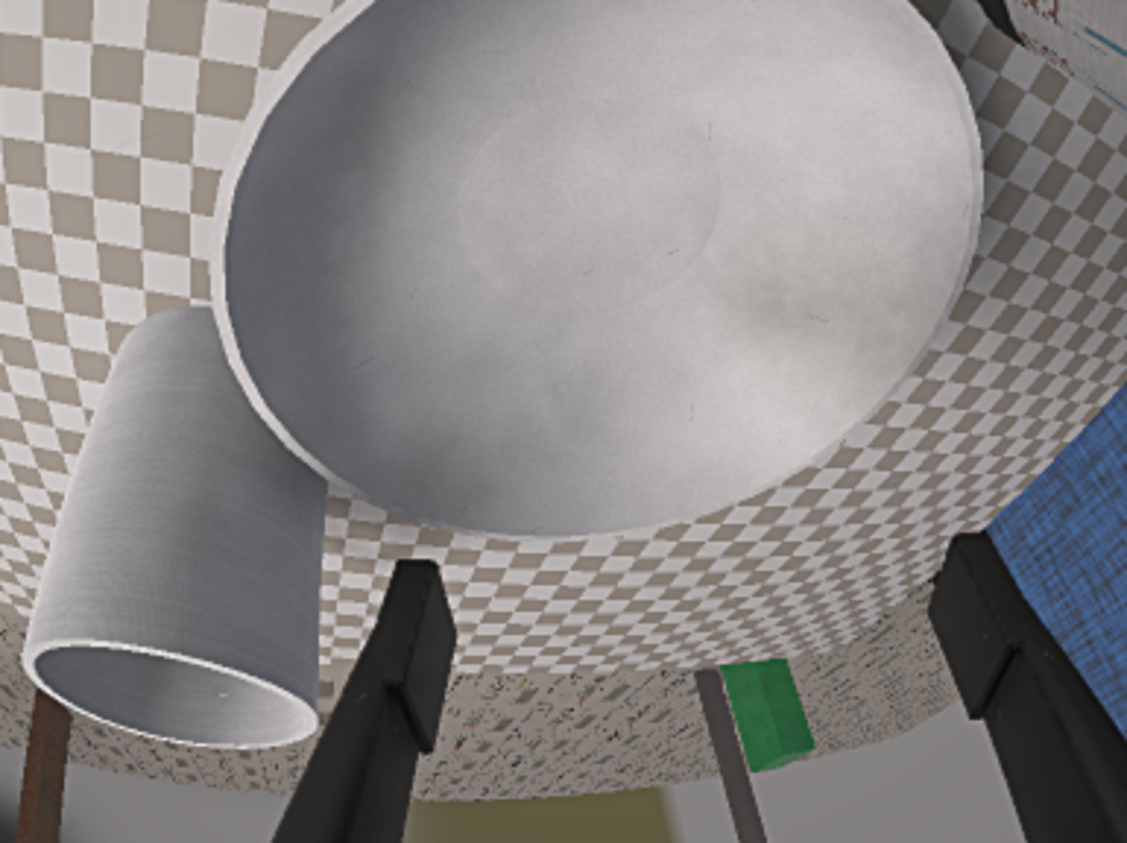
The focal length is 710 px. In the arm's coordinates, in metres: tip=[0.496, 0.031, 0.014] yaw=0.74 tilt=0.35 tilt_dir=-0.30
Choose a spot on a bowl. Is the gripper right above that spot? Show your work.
Bowl: at (595, 220)
Going straight down, the gripper lands at: (578, 180)
Error right in the picture ≈ 0.004 m
Error up in the picture ≈ -0.013 m
Picture right, in the arm's axes = (cos(yaw), sin(yaw)) = (cos(0.74), sin(0.74)) = (0.738, 0.674)
Picture up, in the arm's axes = (-sin(yaw), cos(yaw)) = (-0.674, 0.738)
Move = error right · picture right + error up · picture up = 0.004 · (0.738, 0.674) + (-0.013) · (-0.674, 0.738) = (0.012, -0.007) m
Target = tip + move = (0.496, 0.031) + (0.012, -0.007) = (0.508, 0.024) m
Distance to move = √(0.012² + (-0.007)²) = 0.014 m
Lined up (within 0.02 m)? 0.014 < 0.02, so yes
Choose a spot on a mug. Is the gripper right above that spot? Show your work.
Mug: at (182, 557)
Going straight down, the gripper lands at: (578, 180)
Error right in the picture ≈ -0.097 m
Error up in the picture ≈ -0.026 m
Picture right, in the arm's axes = (cos(yaw), sin(yaw)) = (cos(0.74), sin(0.74)) = (0.738, 0.674)
Picture up, in the arm's axes = (-sin(yaw), cos(yaw)) = (-0.674, 0.738)
Move = error right · picture right + error up · picture up = -0.097 · (0.738, 0.674) + (-0.026) · (-0.674, 0.738) = (-0.054, -0.085) m
Target = tip + move = (0.496, 0.031) + (-0.054, -0.085) = (0.442, -0.054) m
Distance to move = √((-0.054)² + (-0.085)²) = 0.101 m
Lined up (within 0.02 m)? 0.101 ≥ 0.02, so no
